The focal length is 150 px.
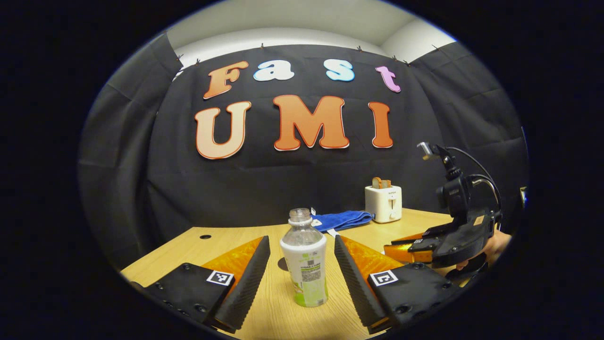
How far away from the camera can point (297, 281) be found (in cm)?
17.1

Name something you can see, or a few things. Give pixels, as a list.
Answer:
- uncapped water bottle (304, 264)

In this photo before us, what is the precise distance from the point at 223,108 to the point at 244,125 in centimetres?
18.4

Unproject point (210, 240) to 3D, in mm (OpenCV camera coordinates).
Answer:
(-360, 300, 458)

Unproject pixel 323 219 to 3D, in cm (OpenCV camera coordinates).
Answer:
(9.5, 22.7, 61.8)

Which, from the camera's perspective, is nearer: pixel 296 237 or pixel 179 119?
pixel 296 237

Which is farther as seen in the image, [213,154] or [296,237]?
[213,154]

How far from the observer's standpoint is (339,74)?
27.90 inches

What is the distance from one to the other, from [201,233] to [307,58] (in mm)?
1247

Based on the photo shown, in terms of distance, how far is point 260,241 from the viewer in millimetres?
126

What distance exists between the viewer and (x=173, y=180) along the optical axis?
1.888 feet

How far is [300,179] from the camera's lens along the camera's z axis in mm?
697

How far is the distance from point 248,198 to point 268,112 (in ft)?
1.525

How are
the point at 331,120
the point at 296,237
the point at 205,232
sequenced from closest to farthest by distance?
the point at 296,237, the point at 205,232, the point at 331,120

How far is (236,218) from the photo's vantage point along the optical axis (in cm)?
65.3

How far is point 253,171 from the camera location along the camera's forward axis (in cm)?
65.0

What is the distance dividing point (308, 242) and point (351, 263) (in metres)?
0.092

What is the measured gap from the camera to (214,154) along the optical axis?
2.034 feet
